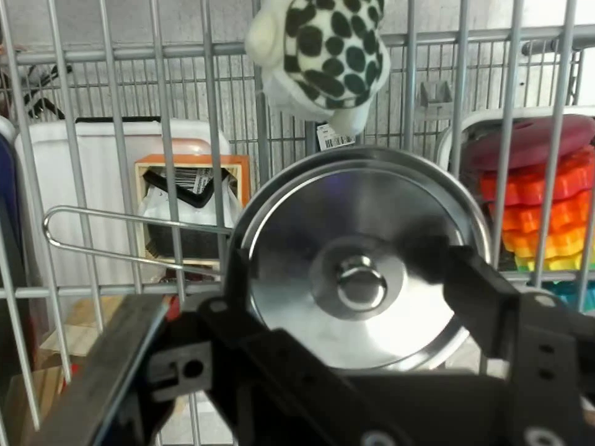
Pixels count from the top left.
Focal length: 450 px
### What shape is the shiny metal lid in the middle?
The lid is round.

### Tell me the distance from the viewpoint to the point at <362, 421>. Report lengths in cm.
7.4

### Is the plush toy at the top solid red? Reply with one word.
No

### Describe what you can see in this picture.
A black gripper is reaching toward a shiny metal pan or pot lid with a wire handle, in front of a metal wire rack. A white plush toy with dark green spots is above it, and various items, including a stack of rainbow-colored pieces on the right, can be seen behind the wires.

